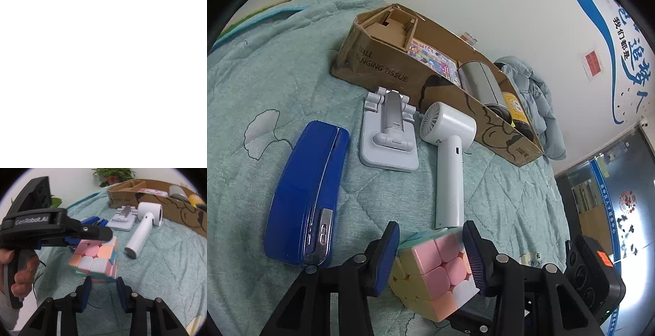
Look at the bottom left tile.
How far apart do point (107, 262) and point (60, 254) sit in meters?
0.172

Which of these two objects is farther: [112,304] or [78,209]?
[78,209]

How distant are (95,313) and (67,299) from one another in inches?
2.52

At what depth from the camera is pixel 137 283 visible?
112mm

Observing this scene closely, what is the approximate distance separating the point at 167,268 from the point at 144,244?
0.066 metres

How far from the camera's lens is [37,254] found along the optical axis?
0.893 ft

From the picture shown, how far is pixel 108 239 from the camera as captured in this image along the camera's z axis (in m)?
0.111

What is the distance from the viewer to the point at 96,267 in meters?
0.095

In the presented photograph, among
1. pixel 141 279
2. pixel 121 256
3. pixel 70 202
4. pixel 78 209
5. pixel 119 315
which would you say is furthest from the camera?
pixel 70 202

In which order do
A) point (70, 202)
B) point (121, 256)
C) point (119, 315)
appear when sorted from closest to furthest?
1. point (119, 315)
2. point (121, 256)
3. point (70, 202)

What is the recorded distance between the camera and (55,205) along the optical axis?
276 mm

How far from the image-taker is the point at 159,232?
0.157m

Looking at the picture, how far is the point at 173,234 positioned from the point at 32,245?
0.263 meters

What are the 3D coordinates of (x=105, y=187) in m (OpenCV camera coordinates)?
(0.016, -0.539, 0.538)

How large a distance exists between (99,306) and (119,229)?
0.171m

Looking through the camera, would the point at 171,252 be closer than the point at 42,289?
Yes

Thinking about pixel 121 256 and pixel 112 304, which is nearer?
pixel 112 304

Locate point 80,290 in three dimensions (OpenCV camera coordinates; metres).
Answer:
(-0.026, 0.043, 0.085)

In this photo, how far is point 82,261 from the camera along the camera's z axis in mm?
106

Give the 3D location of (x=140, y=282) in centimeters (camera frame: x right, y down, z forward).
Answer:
(5.6, 4.5, 11.2)

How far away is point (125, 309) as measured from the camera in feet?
0.203

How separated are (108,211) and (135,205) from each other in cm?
10.8

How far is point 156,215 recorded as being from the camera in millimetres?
146
